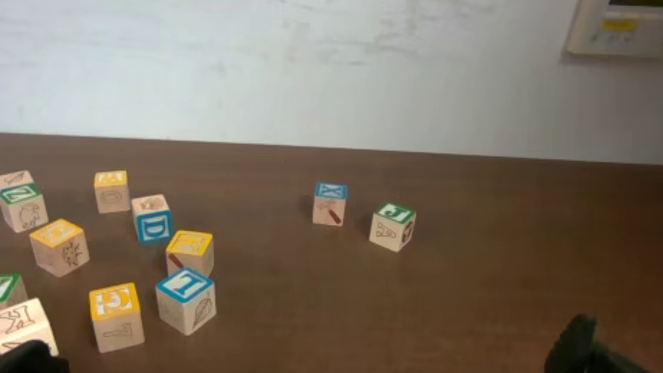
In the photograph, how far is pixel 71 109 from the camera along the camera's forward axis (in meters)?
0.594

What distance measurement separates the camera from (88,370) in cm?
28.2

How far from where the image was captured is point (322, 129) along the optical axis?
63.5 cm

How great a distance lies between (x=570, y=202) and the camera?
563 mm

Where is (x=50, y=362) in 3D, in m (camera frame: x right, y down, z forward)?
(-0.053, 0.033, 0.082)

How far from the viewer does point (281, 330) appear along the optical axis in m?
0.333

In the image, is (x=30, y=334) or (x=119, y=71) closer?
(x=30, y=334)

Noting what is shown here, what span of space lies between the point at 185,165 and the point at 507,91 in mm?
420

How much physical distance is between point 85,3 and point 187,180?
0.812 feet

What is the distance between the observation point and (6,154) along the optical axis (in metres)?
0.544

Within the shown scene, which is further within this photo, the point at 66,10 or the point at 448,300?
the point at 66,10

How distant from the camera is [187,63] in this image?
22.73 inches

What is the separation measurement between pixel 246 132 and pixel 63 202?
0.829ft

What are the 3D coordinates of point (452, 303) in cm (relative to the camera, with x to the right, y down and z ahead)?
(9.6, 9.4, 38.3)

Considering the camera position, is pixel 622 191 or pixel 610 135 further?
pixel 610 135

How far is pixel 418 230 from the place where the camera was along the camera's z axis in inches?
18.80

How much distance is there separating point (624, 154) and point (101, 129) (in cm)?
72.2

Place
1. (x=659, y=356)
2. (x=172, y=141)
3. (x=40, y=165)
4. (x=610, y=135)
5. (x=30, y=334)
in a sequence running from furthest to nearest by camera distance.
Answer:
1. (x=610, y=135)
2. (x=172, y=141)
3. (x=40, y=165)
4. (x=659, y=356)
5. (x=30, y=334)

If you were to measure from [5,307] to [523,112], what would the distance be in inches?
24.18

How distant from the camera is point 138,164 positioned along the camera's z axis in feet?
1.802

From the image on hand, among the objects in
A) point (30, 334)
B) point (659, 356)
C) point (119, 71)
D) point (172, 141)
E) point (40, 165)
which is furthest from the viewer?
point (172, 141)

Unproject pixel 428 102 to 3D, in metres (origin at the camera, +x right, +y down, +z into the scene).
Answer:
(0.124, -0.109, 0.626)

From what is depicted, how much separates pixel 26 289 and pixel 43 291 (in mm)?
16
